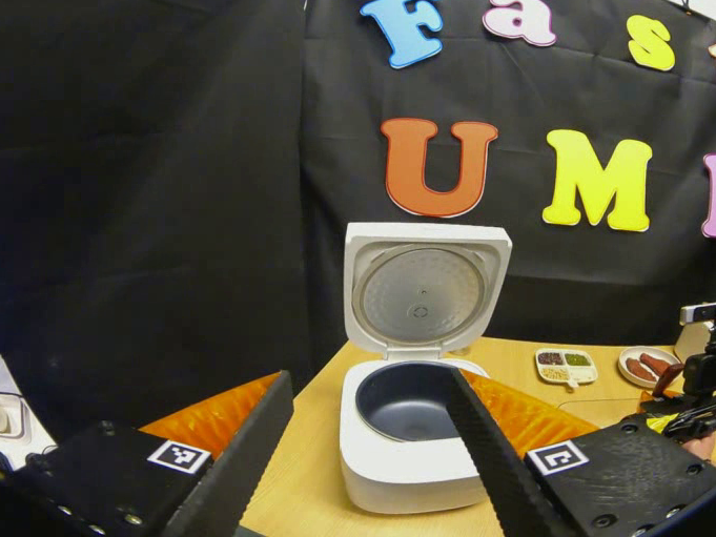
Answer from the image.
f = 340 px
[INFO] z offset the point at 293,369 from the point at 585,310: 24.8 centimetres
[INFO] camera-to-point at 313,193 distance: 92.3 centimetres
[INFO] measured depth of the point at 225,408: 11.2 centimetres
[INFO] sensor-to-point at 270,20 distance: 64.8 centimetres
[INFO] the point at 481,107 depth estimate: 72.8 centimetres
